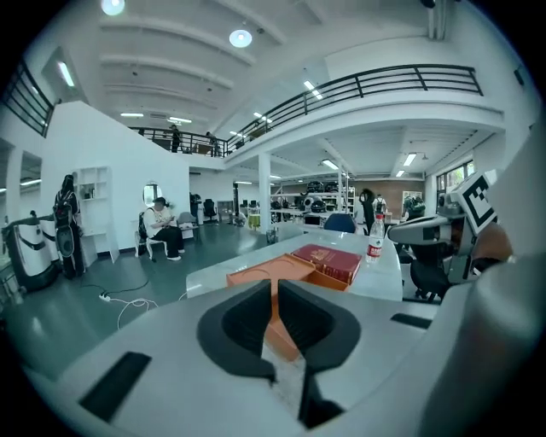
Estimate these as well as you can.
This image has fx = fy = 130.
1. How far is the orange box seen at (299, 272) from where the picture was taken?
Approximately 1.2ft.
2. Judging by depth only, is the spot at (206, 212) nearer to the viewer than the spot at (265, 166)?
no
3. Calculate the distance from the spot at (192, 127) to the orange box seen at (299, 272).
approx 22.0ft
4. Estimate the real-world distance between the spot at (265, 166) and the spot at (206, 212).
Around 10.5ft.
